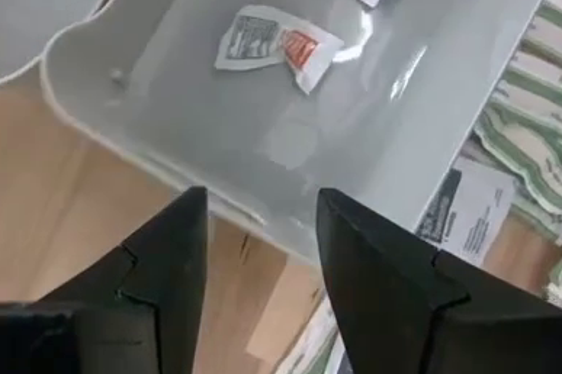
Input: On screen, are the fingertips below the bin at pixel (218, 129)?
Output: Yes.
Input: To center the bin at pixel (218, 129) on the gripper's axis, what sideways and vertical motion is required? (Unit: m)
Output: Go 0.011 m left and 0.021 m down.
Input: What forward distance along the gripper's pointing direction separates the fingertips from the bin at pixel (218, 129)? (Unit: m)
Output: Close to 0.123 m.
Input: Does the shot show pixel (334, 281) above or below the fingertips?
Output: Pixel (334, 281) appears below the fingertips in the shot.
